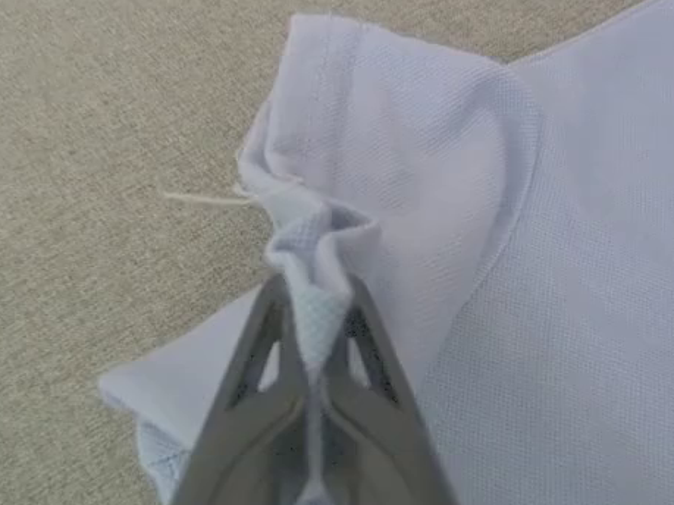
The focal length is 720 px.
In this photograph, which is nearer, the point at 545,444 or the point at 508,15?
the point at 545,444

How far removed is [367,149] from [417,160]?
0.014 meters

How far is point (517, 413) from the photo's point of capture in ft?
0.568

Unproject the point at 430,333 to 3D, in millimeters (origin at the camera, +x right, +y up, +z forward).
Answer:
(23, -19, 179)

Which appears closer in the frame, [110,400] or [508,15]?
[110,400]

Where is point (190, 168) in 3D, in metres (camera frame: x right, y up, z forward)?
(-0.042, 0.024, 0.206)

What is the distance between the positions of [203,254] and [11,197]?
0.061 metres

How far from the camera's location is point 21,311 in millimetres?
191

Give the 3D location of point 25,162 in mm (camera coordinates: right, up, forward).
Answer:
(-91, 27, 212)

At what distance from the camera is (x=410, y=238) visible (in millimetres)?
182

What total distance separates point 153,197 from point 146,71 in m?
0.047

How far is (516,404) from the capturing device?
0.571 ft

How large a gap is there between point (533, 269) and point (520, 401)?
34 millimetres

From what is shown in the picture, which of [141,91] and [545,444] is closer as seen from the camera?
[545,444]

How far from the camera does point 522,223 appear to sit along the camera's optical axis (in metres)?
0.190

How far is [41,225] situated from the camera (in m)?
0.201

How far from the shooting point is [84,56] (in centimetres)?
22.8

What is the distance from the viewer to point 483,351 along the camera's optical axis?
0.180 m

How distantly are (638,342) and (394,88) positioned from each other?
8.8cm

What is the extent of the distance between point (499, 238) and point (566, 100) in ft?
0.164

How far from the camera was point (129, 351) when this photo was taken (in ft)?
0.606
